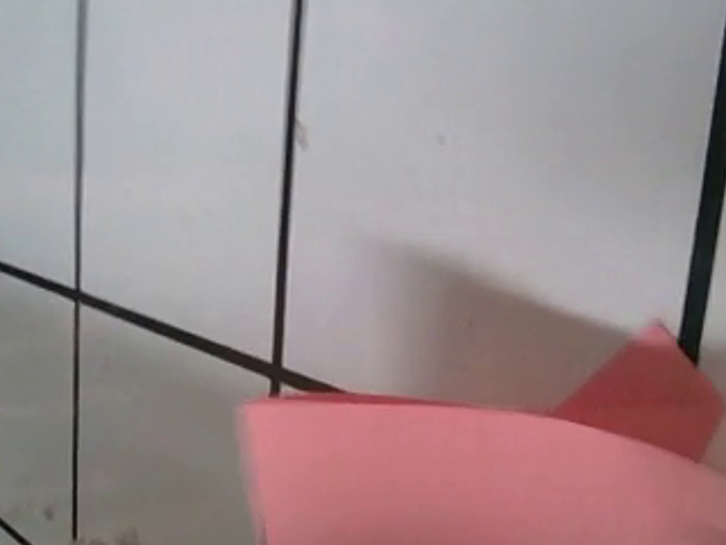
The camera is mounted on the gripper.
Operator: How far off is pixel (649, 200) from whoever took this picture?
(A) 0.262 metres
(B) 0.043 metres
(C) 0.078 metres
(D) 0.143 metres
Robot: D
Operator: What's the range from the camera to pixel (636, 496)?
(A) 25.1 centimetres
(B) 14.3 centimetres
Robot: B
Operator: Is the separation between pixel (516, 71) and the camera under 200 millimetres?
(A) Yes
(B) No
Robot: A
